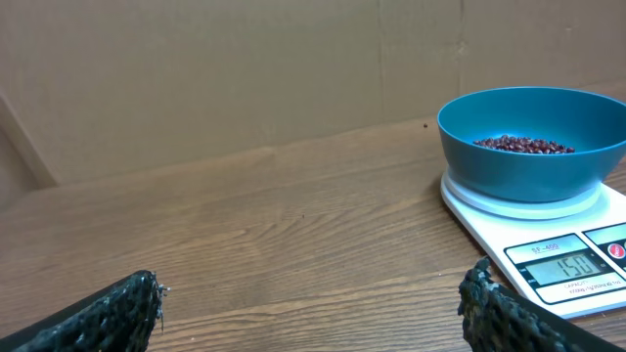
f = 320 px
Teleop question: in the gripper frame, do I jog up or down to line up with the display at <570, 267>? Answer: down
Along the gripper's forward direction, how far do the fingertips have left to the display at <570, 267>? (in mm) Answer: roughly 128 millimeters
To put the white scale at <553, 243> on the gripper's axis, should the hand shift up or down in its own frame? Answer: down
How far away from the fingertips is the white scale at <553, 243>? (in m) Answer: roughly 0.276 meters
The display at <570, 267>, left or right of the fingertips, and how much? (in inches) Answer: right 8.3 inches
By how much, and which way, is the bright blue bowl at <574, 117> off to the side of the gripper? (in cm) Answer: right 28.6 centimeters
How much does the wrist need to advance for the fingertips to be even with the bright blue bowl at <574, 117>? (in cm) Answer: roughly 26.8 centimeters
